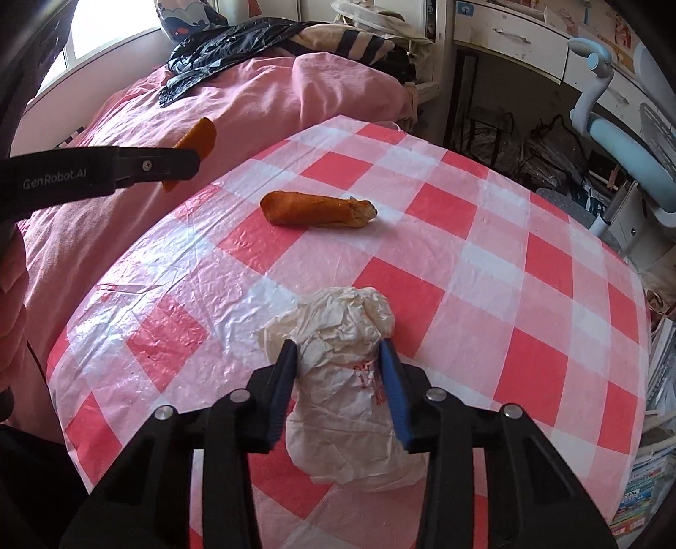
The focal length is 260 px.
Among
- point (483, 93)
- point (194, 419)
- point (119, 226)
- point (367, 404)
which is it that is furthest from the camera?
point (483, 93)

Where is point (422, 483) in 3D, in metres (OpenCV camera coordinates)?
(0.044, 0.103, 0.100)

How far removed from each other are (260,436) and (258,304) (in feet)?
0.354

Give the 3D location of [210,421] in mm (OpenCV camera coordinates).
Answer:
(-38, 41, 63)

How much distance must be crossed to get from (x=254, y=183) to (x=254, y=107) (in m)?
0.158

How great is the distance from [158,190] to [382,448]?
301 millimetres

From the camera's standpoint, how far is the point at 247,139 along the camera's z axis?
0.898 feet

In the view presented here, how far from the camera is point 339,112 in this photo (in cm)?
34.0

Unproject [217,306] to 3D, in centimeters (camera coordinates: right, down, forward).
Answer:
(-8.1, 1.5, 16.3)

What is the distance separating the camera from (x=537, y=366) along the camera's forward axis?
0.419 feet

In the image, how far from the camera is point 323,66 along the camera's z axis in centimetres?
36.3

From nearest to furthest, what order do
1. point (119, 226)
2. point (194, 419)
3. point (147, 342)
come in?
1. point (194, 419)
2. point (147, 342)
3. point (119, 226)

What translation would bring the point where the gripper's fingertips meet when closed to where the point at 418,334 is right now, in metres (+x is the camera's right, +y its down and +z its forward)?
(0.047, -0.007, 0.019)

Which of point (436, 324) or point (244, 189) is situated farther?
point (244, 189)

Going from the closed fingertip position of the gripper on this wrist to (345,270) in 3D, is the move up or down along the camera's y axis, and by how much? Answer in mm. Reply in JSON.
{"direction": "up", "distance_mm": 45}

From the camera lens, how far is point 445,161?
25.5 centimetres

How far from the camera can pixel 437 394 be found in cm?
7.6

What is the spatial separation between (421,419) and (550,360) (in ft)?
0.437

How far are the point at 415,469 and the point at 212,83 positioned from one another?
2.059 feet

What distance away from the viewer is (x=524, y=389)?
0.121 m

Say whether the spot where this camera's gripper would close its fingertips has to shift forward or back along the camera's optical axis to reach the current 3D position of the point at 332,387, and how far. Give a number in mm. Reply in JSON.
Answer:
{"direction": "back", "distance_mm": 26}

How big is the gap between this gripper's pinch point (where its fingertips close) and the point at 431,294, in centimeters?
7.5

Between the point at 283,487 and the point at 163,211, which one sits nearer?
the point at 283,487

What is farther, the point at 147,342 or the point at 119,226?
the point at 119,226

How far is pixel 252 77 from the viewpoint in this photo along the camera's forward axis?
36.1 cm

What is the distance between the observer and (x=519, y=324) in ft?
0.480

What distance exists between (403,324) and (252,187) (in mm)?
190
